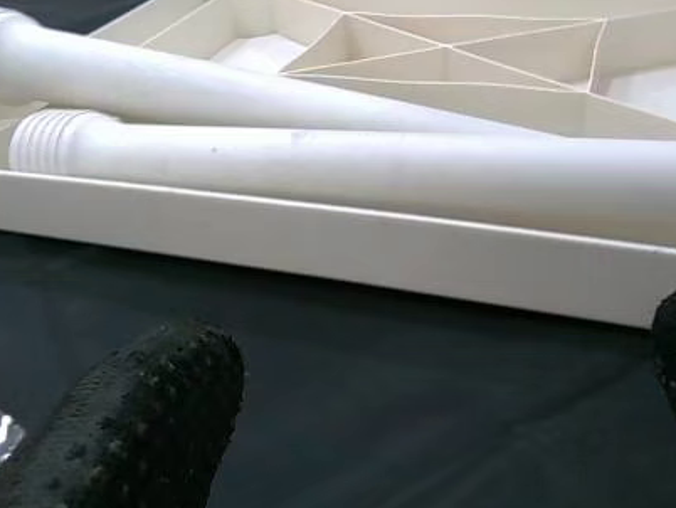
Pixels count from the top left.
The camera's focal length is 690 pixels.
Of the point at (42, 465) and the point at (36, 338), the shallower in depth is the point at (42, 465).
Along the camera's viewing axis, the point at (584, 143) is 0.20 m out.
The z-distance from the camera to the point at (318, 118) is 0.27 m.
